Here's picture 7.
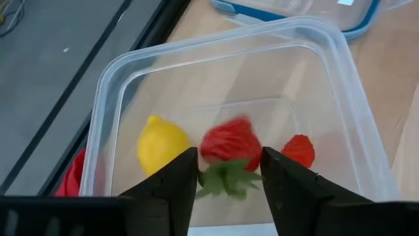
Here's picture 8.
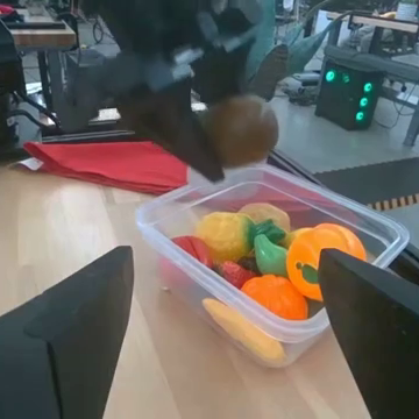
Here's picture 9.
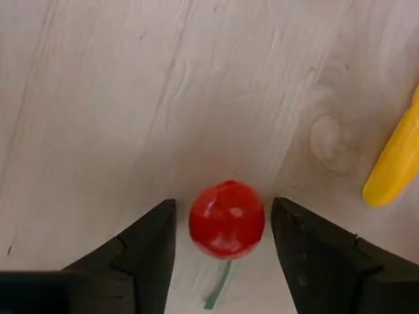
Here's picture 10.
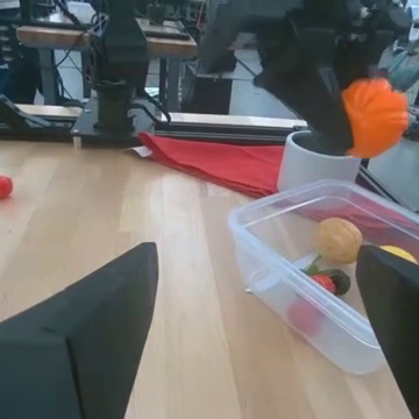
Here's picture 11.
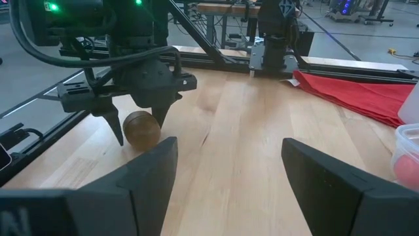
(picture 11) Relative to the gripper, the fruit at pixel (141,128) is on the left.
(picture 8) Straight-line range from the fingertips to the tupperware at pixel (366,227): 26.5 cm.
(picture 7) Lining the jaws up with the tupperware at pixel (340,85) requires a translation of 6.1 cm to the right and 3.4 cm up.
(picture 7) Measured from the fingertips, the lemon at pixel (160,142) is 6.8 cm away.
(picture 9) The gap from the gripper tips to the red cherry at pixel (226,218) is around 2.1 cm.
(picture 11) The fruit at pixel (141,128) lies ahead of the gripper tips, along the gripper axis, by 17.9 cm.
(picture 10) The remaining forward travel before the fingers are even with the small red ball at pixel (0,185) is 31.4 cm.
